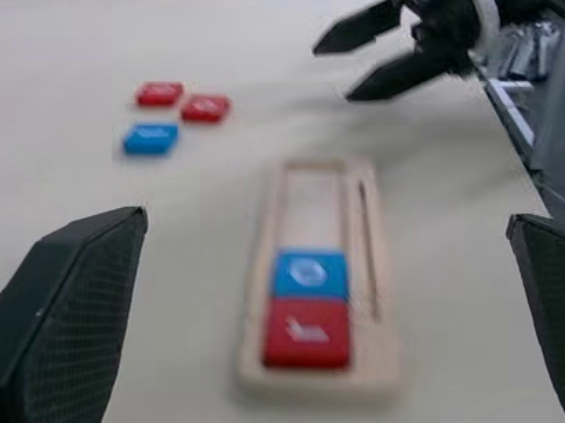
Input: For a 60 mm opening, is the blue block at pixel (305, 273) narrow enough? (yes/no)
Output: Yes.
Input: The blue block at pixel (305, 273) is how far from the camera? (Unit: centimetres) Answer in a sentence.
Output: The camera sees the blue block at pixel (305, 273) at a depth of 23.3 cm.
